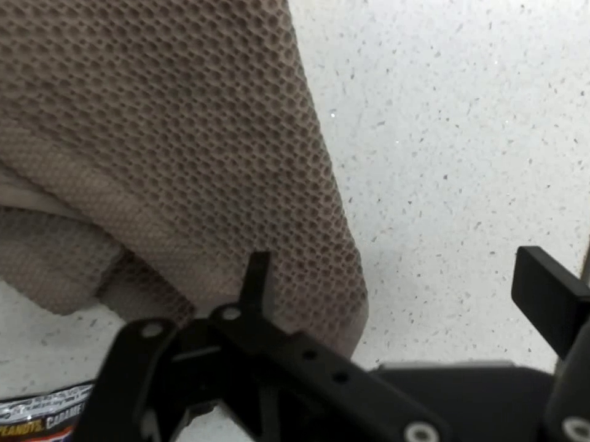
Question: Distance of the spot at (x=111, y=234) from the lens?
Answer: The spot at (x=111, y=234) has a depth from the camera of 18.3 centimetres.

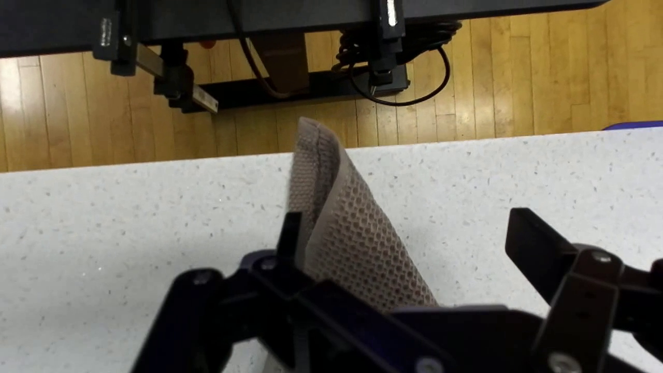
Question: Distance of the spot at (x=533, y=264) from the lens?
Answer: The spot at (x=533, y=264) has a depth from the camera of 13.9 centimetres.

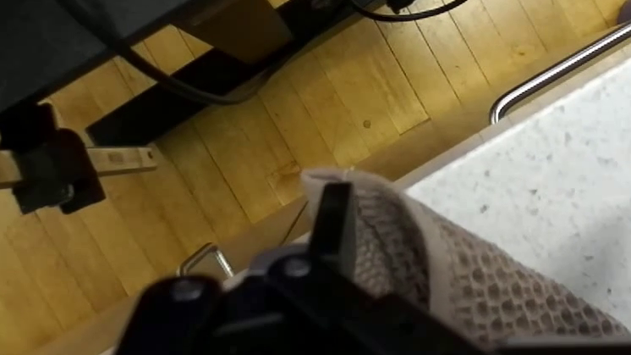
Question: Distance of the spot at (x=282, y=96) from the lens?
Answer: The spot at (x=282, y=96) has a depth from the camera of 105.6 centimetres.

